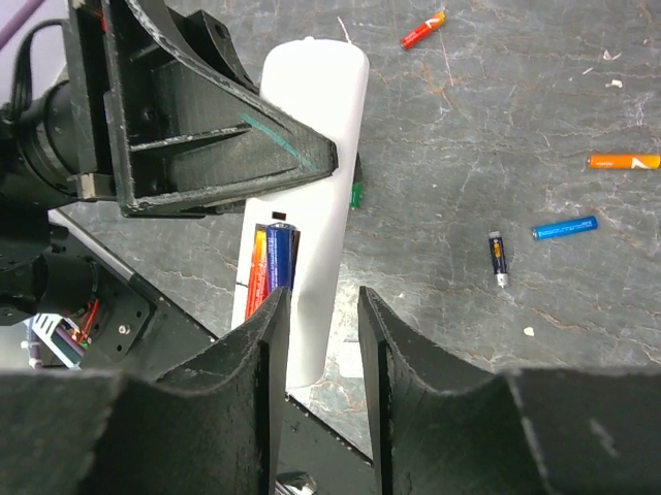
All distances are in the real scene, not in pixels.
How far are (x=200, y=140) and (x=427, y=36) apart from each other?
0.30 metres

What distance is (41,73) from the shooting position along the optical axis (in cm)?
55.1

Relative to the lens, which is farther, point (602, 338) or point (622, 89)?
point (622, 89)

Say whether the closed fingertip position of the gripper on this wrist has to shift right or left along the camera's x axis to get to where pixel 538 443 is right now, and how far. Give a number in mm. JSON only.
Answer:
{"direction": "right", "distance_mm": 21}

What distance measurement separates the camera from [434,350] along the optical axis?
0.296 feet

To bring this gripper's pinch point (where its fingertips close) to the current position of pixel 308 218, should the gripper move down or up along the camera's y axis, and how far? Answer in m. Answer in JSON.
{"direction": "up", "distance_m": 0.030}

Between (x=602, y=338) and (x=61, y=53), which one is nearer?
(x=602, y=338)

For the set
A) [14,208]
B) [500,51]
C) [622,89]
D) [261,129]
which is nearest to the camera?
[261,129]

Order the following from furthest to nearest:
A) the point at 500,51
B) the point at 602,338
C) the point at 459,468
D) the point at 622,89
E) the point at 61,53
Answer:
the point at 61,53 → the point at 500,51 → the point at 622,89 → the point at 602,338 → the point at 459,468

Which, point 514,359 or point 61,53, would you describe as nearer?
point 514,359

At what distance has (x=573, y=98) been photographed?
317 millimetres

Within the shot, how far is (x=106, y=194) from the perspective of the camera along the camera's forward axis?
15.8cm

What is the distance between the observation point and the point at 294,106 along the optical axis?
0.503ft

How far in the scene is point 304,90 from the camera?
5.98 inches

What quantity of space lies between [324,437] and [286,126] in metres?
0.28

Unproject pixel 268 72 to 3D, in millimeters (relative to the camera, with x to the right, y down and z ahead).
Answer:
(-24, -69, 159)

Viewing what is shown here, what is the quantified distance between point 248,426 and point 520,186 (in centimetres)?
30.1

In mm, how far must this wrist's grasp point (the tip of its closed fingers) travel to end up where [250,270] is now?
35

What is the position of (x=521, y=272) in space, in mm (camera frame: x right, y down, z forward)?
(147, 19, 307)

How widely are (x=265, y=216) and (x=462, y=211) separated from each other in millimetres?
216

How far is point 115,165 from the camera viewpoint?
0.520 feet

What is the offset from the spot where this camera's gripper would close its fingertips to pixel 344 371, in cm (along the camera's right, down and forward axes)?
(1.5, 8.5, 18.7)

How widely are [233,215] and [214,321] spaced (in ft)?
0.35

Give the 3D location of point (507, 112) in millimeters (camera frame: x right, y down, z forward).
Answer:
(148, -112, 332)

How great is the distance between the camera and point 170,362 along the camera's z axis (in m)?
0.39

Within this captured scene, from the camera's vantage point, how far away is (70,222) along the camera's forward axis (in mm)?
477

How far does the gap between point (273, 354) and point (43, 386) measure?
0.09 m
